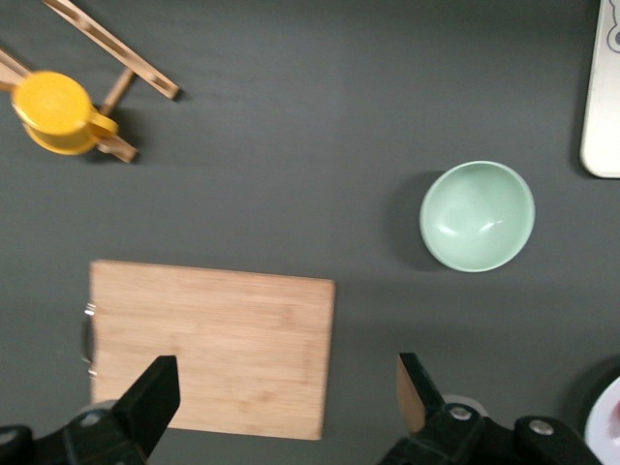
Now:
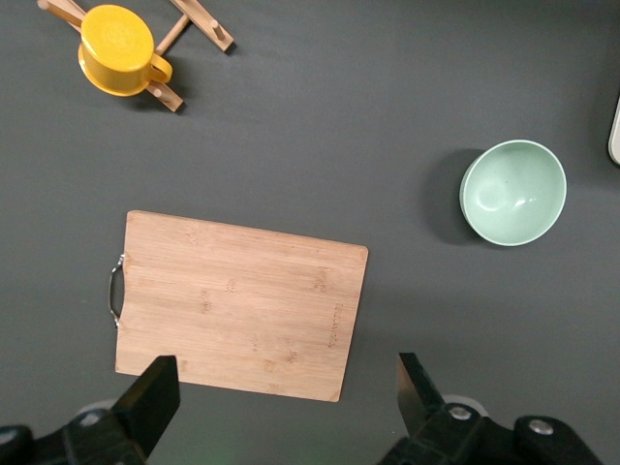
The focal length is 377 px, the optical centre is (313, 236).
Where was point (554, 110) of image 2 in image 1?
[517, 124]
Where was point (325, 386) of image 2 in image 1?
[303, 424]
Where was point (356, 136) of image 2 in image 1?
[311, 169]
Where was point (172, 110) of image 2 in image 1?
[126, 161]
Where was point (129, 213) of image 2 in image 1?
[92, 264]
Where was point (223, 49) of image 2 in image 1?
[169, 97]
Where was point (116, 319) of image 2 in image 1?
[90, 368]
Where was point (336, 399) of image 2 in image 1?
[317, 437]
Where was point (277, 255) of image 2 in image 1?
[241, 295]
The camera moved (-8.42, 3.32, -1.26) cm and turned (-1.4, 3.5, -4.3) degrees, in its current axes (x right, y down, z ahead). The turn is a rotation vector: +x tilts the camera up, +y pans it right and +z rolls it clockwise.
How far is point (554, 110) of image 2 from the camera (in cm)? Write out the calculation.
Same point in image 1: (517, 124)
Lens distortion: small
Without the rotation = (517, 124) rotated by (1.4, -3.5, 4.3) degrees = (497, 132)
Parallax in x = 497 − 554 = -57 px
Pixels from centre = 497 − 313 = 184 px
Depth = (focal length × move right − pixels from centre × move ahead) / parallax = (377 × (-8.42) − 184 × (-1.26)) / (-57) = (-3174.34 − (-231.84)) / (-57) = -2942.5 / (-57) = 51.6 cm
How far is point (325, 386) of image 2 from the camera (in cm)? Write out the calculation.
Same point in image 1: (303, 424)
Lens distortion: small
Without the rotation = (303, 424) rotated by (1.4, -3.5, 4.3) degrees = (267, 411)
Parallax in x = 267 − 325 = -58 px
Pixels from centre = 267 − 313 = -46 px
Depth = (focal length × move right − pixels from centre × move ahead) / parallax = (377 × (-8.42) − (-46) × (-1.26)) / (-58) = (-3174.34 − 57.96) / (-58) = -3232.3 / (-58) = 55.7 cm
